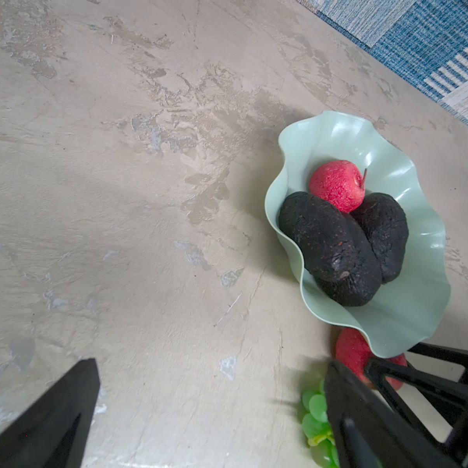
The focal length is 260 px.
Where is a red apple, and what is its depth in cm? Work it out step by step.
Location: (337, 182)
Edges: (315, 171), (364, 195)
Apparent size = sqrt((364 - 315)^2 + (195 - 171)^2) = 55 px
Real size: about 5.7 cm
Distance = focal length * real size / apparent size = 260 * 5.7 / 55 = 26.9 cm
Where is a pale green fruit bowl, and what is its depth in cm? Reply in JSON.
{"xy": [399, 319], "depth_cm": 25.5}
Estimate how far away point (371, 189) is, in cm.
32.3
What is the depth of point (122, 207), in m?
0.227
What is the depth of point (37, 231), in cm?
19.7
